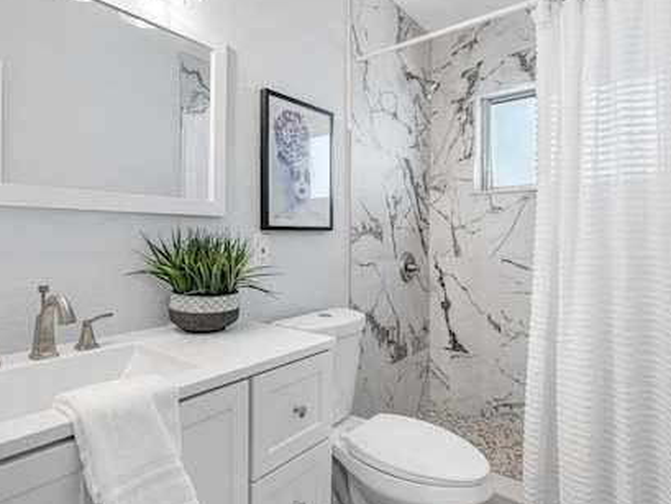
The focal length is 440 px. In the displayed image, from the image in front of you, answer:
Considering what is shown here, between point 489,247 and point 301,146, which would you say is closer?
point 301,146

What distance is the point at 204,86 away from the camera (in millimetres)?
1405

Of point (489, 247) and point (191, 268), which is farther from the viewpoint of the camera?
point (489, 247)

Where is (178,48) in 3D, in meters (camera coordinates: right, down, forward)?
(-0.49, -0.63, 1.33)

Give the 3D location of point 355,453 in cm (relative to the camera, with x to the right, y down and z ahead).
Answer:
(6, 68, 151)

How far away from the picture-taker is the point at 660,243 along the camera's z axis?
1492mm

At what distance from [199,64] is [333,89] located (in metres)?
0.75

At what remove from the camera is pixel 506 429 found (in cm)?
257

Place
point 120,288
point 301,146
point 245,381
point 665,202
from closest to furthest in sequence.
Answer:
point 245,381, point 120,288, point 665,202, point 301,146

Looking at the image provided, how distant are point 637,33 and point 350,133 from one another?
3.56 feet

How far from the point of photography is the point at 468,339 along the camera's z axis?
8.75 ft

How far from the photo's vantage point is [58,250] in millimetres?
1075

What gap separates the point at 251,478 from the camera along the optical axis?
40.2 inches

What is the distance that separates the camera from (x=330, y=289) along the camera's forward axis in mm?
1972

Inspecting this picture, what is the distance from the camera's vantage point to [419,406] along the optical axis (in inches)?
104

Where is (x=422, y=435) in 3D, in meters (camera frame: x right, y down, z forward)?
(0.30, 0.65, 1.61)

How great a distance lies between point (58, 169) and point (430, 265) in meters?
2.17

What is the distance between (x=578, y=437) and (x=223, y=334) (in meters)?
1.26

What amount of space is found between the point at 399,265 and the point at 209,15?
154cm

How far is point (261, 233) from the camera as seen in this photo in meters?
1.63

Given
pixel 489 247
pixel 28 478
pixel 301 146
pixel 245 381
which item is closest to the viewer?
pixel 28 478

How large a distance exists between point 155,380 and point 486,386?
7.29 ft

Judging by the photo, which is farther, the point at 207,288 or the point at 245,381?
the point at 207,288
